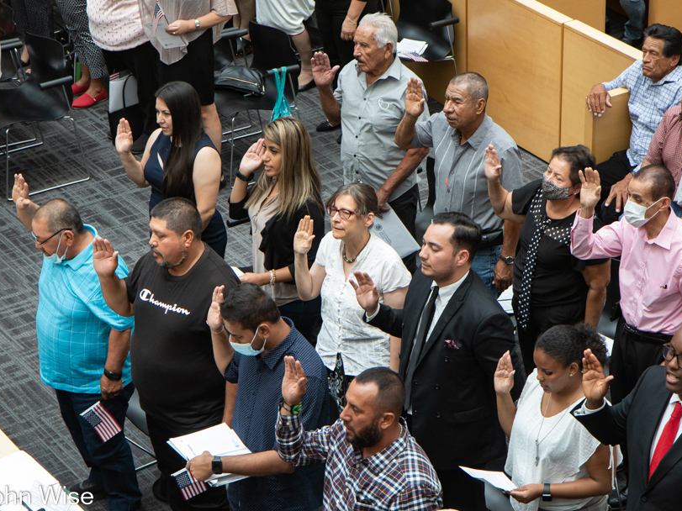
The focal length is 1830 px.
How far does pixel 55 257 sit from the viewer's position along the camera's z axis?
26.4 ft

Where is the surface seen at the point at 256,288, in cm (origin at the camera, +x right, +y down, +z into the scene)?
(-32, 13, 692)

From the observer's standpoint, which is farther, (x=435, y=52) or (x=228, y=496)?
(x=435, y=52)

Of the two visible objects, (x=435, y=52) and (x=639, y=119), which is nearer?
(x=639, y=119)

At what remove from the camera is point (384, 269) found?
766 cm

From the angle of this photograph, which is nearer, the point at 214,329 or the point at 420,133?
the point at 214,329

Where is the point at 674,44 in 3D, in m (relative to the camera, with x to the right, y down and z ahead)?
(1.89, -1.20, 10.36)

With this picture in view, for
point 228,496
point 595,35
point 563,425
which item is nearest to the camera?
point 563,425

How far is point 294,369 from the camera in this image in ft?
21.2

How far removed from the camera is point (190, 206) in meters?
7.93

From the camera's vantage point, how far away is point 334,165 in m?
13.5

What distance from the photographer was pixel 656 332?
302 inches

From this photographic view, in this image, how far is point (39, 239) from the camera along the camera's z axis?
26.2 ft

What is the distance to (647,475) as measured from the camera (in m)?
5.95

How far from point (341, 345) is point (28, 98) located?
6384 millimetres

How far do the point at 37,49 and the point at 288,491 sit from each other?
7178 millimetres

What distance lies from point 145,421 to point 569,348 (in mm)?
2821

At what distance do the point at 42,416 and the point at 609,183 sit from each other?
349cm

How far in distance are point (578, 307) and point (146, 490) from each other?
2325 mm

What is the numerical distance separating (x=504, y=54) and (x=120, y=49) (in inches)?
109

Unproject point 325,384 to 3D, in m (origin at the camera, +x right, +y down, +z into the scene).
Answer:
(-0.06, 0.49, 6.93)

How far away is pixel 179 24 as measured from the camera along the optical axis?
12054 millimetres

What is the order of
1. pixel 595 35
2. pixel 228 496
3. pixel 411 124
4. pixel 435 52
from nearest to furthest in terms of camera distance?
pixel 228 496 → pixel 411 124 → pixel 595 35 → pixel 435 52
